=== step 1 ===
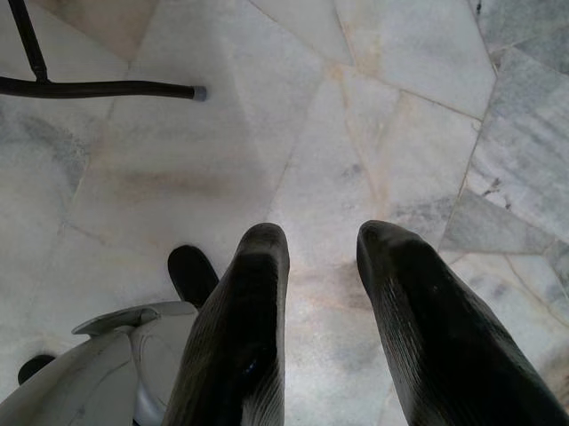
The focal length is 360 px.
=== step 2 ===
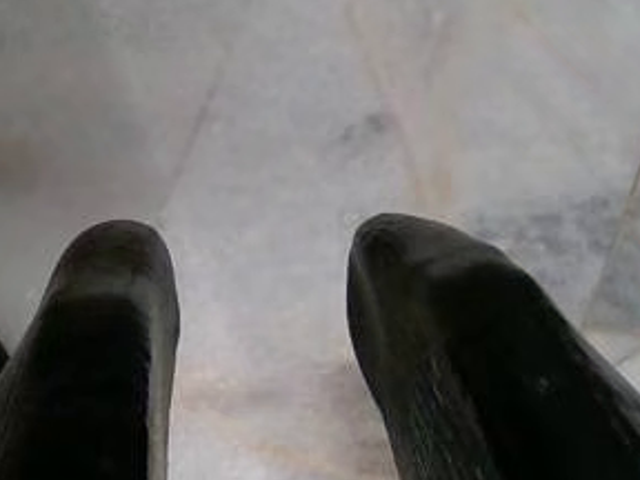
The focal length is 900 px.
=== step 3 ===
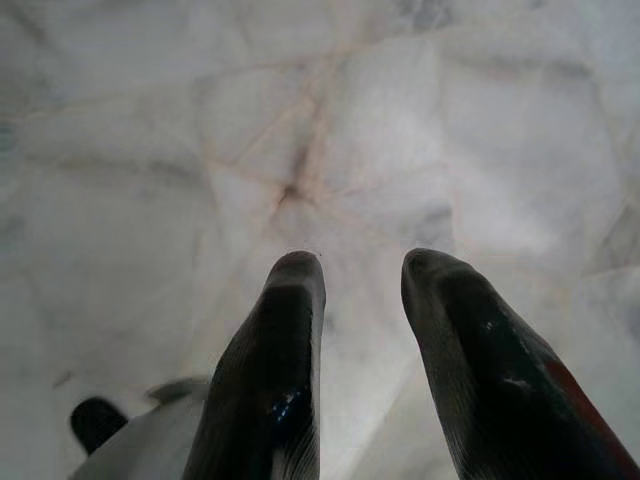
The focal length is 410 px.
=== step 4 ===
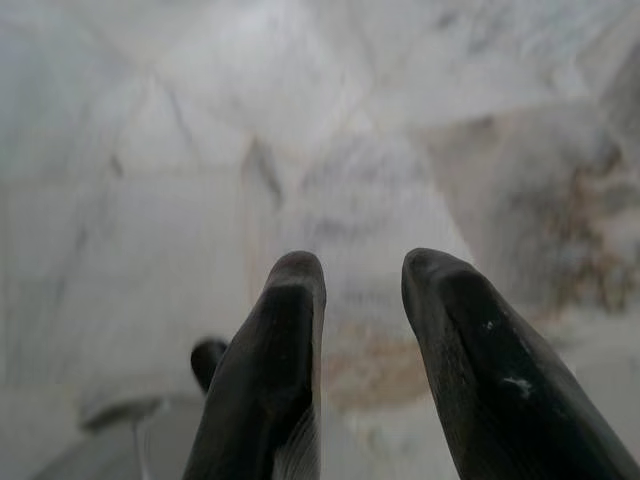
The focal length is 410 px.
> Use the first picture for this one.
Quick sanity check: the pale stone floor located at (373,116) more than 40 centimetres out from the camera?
yes
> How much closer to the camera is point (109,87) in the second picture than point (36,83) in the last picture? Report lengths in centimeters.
12 centimetres
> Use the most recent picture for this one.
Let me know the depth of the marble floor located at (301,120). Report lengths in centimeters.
approximately 69 centimetres
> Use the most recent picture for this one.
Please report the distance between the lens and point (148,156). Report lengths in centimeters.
approximately 68 centimetres
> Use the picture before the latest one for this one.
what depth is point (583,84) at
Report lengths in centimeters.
approximately 80 centimetres
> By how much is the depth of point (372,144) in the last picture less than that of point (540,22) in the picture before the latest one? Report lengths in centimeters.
11 centimetres
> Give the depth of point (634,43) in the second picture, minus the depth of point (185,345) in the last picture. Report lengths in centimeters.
10 centimetres
